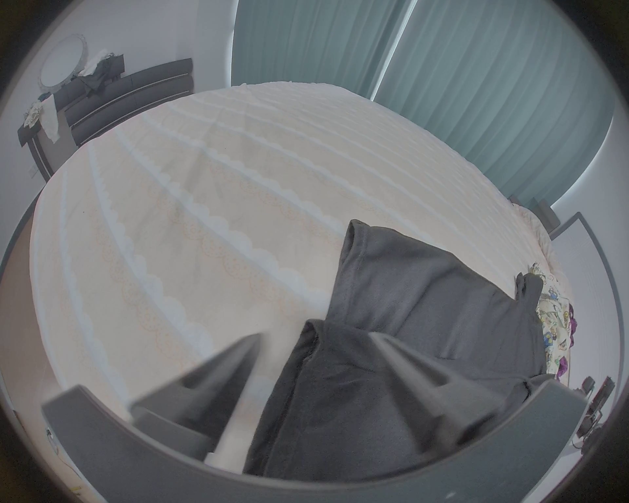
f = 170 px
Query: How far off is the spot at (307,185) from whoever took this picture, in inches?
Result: 8.0 in
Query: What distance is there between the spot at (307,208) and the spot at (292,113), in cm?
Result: 32.5 cm
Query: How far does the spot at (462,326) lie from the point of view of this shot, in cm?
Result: 14.2 cm
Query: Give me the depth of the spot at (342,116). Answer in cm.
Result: 40.9 cm
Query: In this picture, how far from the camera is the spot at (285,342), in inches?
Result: 4.4 in
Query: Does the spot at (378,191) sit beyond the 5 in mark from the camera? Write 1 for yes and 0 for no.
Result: 1
